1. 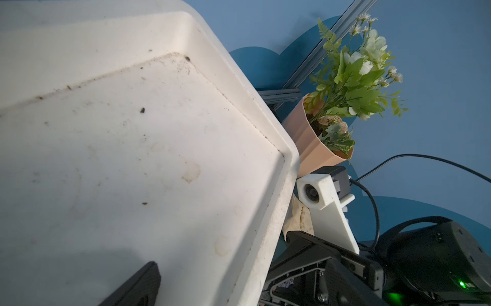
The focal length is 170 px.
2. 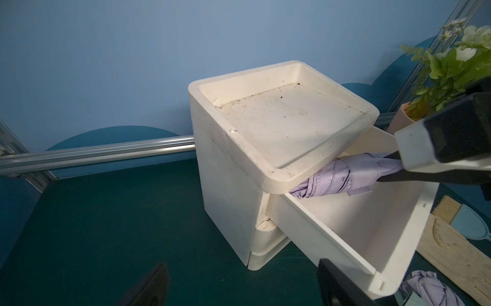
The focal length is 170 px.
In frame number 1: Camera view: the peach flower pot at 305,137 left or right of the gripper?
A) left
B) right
B
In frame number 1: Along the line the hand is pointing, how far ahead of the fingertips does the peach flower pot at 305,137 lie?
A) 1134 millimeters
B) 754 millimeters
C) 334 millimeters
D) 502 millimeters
C
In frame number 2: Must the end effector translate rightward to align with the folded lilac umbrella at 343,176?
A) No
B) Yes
B
